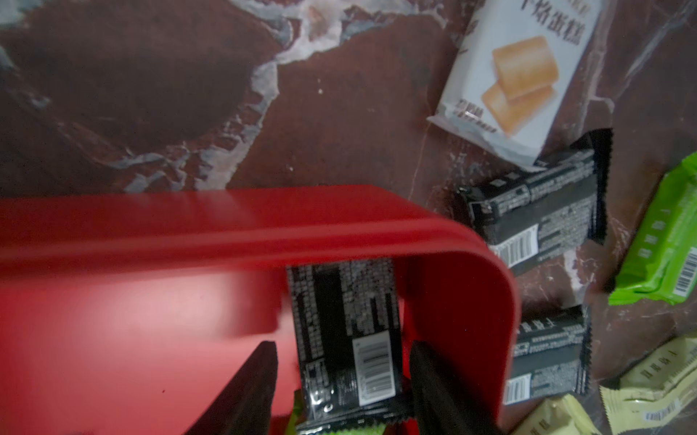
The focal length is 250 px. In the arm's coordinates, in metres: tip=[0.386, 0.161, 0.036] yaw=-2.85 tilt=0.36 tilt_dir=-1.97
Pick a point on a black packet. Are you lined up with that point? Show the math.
Black packet: pixel (341, 300)
Going straight down, the gripper lands at: (343, 353)
Offset right in the picture ≈ -0.001 m
Offset up in the picture ≈ 0.021 m
Picture right, in the arm's axes = (cos(yaw), sin(yaw)) = (cos(-2.85), sin(-2.85)) = (-0.958, -0.287)
Picture up, in the arm's axes = (-sin(yaw), cos(yaw)) = (0.287, -0.958)
Move = offset right × picture right + offset up × picture up = -0.001 × (-0.958, -0.287) + 0.021 × (0.287, -0.958) = (0.007, -0.020) m
New position = tip + move = (0.386, 0.161) + (0.007, -0.020) = (0.393, 0.141) m
Length of the move = √(0.007² + (-0.020)²) = 0.021 m
Lined up (within 0.02 m)? 0.021 ≥ 0.02, so no
